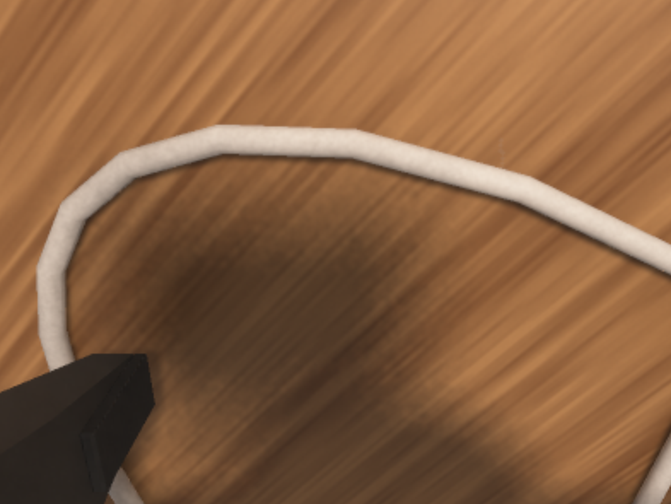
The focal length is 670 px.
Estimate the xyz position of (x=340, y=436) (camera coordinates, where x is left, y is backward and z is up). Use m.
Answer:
(-0.001, -0.133, -0.037)

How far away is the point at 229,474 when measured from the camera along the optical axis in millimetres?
139

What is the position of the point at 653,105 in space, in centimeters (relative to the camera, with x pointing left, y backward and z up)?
(-4.9, -10.2, 2.3)

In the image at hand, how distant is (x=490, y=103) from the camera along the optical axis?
4.10 inches

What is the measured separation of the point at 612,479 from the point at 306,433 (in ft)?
0.21

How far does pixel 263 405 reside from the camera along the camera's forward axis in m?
0.13

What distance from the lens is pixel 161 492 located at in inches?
5.62

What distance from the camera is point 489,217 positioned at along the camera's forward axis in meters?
0.11

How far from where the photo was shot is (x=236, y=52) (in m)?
0.10

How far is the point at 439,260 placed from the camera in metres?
0.12

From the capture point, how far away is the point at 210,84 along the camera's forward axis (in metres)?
0.11

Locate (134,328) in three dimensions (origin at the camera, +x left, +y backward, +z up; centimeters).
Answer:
(3.7, -12.7, -1.4)

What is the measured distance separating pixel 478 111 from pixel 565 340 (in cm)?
4.5

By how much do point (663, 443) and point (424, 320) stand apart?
2.20 inches

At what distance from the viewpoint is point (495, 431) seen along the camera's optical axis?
0.423 feet

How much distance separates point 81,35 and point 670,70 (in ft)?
0.29
